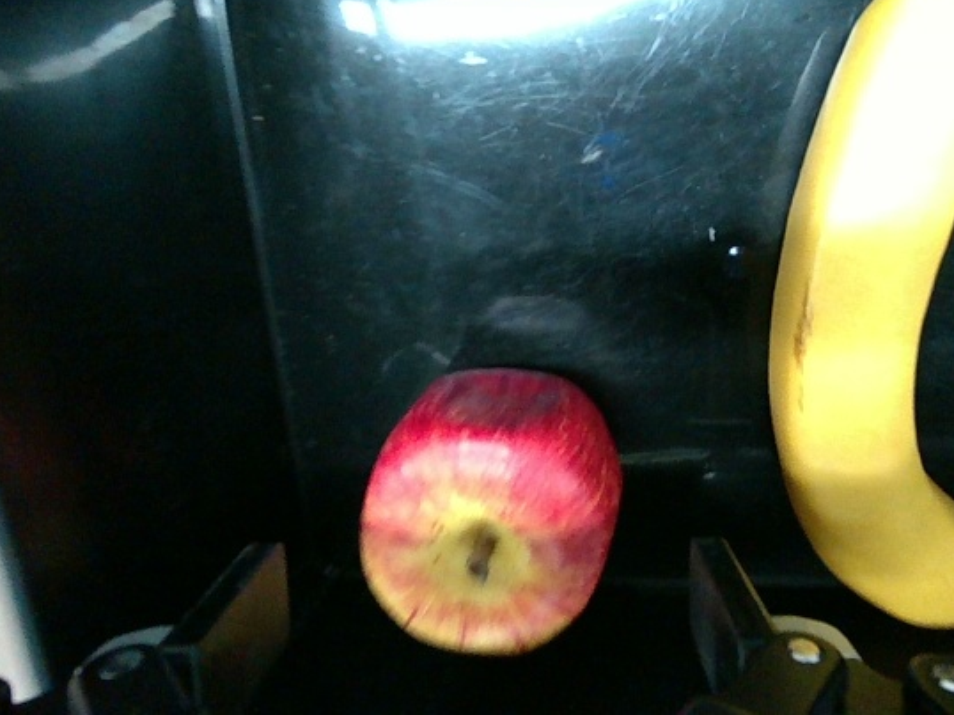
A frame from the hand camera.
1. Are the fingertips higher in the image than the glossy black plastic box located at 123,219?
No
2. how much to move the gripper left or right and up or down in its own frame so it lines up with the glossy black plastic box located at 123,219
Left 9.0 centimetres, then up 8.1 centimetres
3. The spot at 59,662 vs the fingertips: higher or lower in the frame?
Lower
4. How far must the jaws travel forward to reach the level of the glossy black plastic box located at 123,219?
0.8 centimetres
